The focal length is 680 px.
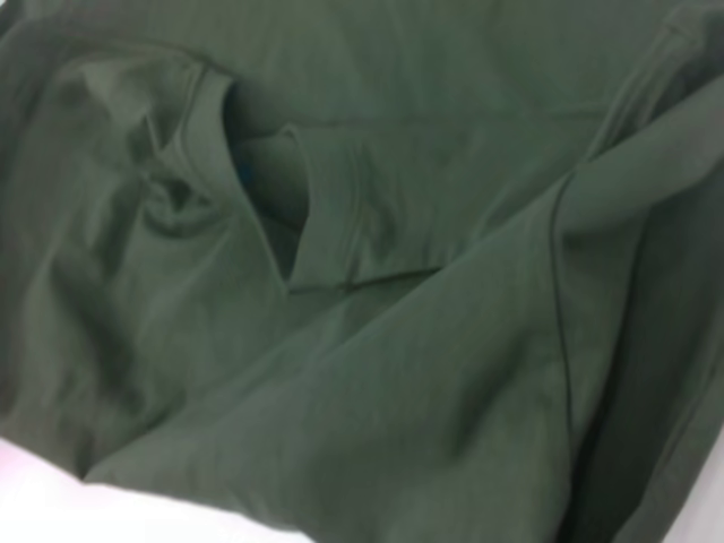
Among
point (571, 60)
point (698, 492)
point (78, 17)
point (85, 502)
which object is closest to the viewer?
point (698, 492)

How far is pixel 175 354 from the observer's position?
348mm

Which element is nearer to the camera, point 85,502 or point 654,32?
point 654,32

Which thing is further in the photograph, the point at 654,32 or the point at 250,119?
the point at 250,119

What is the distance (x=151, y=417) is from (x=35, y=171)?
0.184 meters

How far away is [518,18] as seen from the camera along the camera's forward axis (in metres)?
0.307

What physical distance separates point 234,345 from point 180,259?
5.9 centimetres

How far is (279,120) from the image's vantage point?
0.358 m

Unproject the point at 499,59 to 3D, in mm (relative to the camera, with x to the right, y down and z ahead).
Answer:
(59, -96, 309)

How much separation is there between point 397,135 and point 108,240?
0.588 ft

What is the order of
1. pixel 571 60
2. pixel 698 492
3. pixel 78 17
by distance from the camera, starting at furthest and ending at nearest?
pixel 78 17, pixel 571 60, pixel 698 492

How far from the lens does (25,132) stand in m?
0.436

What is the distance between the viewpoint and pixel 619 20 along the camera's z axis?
28.5 cm

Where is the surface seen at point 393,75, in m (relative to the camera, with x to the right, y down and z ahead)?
(0.012, -0.096, 0.333)

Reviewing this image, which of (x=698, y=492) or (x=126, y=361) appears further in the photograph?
(x=126, y=361)

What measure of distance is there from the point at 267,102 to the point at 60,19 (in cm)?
17.8

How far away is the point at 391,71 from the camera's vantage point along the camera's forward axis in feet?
1.095

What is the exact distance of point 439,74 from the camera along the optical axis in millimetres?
321

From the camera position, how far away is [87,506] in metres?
0.357

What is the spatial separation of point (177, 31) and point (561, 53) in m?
0.232

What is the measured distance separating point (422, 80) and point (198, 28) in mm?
156

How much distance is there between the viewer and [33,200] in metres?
0.419

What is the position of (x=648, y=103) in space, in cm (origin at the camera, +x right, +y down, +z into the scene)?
(10.9, -6.7, 27.0)
